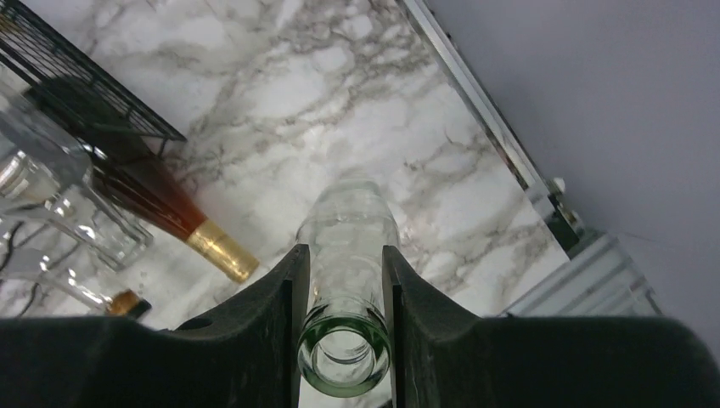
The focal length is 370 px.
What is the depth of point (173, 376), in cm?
4.7
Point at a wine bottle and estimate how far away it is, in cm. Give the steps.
Location: (136, 182)
Opposite edges: (116, 203), (161, 162)
Size in pixels = sqrt((161 - 116)^2 + (203 - 162)^2) = 61 px
Physical size ≈ 5.0 cm
Distance = focal length * physical size / size in pixels = 370 * 5.0 / 61 = 30.3 cm
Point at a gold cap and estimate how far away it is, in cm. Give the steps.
Location: (208, 240)
Opposite edges: (195, 230), (250, 274)
Size in pixels = sqrt((250 - 195)^2 + (274 - 230)^2) = 70 px
Physical size ≈ 6.1 cm
Distance = focal length * physical size / size in pixels = 370 * 6.1 / 70 = 32.2 cm
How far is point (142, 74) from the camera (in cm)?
35.4
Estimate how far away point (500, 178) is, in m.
0.399
